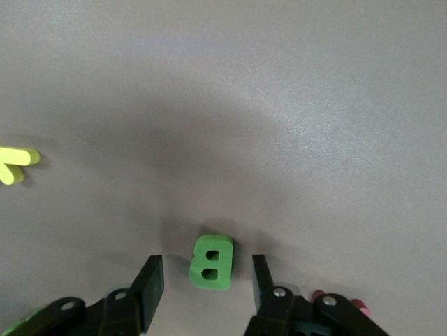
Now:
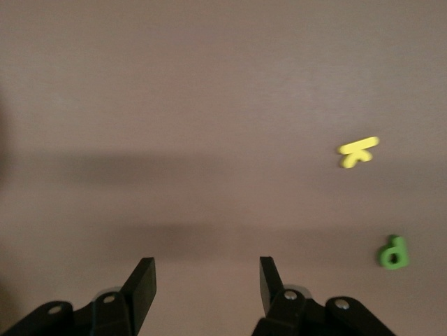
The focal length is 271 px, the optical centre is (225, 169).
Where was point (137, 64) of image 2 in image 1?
out of view
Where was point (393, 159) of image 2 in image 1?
[65, 202]
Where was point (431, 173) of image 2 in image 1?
[118, 247]
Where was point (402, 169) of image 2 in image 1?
[75, 223]
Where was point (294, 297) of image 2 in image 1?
on the gripper
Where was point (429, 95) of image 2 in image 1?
[146, 127]
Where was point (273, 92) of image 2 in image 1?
out of view
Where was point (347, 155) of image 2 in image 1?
out of view
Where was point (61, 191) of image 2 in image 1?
out of view
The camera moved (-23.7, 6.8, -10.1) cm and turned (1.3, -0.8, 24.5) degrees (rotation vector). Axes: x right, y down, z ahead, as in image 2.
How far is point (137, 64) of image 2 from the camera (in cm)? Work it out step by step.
Match in image 1: out of view, so can't triangulate
Depth by eye ≈ 24.1 cm
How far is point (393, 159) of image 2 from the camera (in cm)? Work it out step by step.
Match in image 1: (65, 202)
Lens distortion: small
Without the rotation = (65, 202) rotated by (-1.3, 0.8, -24.5) degrees = (98, 270)
Shift in x = 98 - 393 = -295 px
Pixels from centre = 98 - 225 = -127 px
Depth = (focal length × move right - pixels from centre × move ahead) / shift = (271 × (-23.7) - (-127) × (-10.1)) / (-295) = (-6422.7 - 1282.7) / (-295) = -7705.4 / (-295) = 26.1 cm
